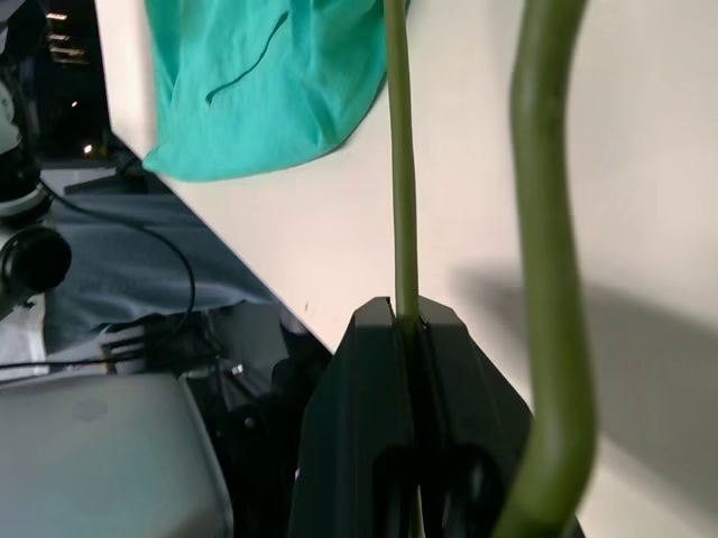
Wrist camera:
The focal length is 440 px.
Of pixel (313,191) and pixel (405,278), the lower depth value goes to pixel (405,278).
The distance from the camera to pixel (195,192) is 0.330 metres.
Taking depth into account, pixel (657,328) and pixel (213,107) are 0.225 metres apart.
